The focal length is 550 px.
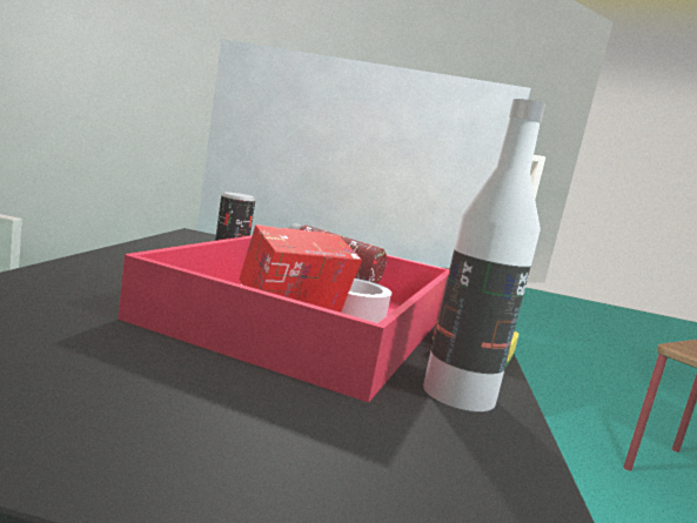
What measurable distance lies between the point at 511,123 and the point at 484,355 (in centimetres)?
22.2

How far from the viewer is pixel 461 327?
540 mm

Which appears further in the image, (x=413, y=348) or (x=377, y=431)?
(x=413, y=348)

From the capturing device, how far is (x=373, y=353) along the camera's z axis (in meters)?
0.517

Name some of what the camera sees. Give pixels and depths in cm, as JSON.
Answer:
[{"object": "box", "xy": [300, 266], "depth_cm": 62.5}, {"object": "bottle", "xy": [488, 274], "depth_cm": 52.4}]

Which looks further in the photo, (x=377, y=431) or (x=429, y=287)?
(x=429, y=287)

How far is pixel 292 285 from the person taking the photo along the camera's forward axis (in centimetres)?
63.3

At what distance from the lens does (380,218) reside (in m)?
1.282

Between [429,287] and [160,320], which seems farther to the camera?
[429,287]

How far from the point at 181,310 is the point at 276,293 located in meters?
0.107

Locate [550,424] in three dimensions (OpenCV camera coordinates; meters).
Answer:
(0.804, 0.651, 2.215)

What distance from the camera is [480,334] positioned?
53.4cm

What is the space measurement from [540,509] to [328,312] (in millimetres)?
241

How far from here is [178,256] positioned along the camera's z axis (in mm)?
679

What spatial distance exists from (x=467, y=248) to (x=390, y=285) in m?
0.383

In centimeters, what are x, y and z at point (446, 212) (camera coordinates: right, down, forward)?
(22.0, -11.1, 125.9)

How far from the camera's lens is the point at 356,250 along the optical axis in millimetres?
809

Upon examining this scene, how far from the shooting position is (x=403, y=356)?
646 millimetres
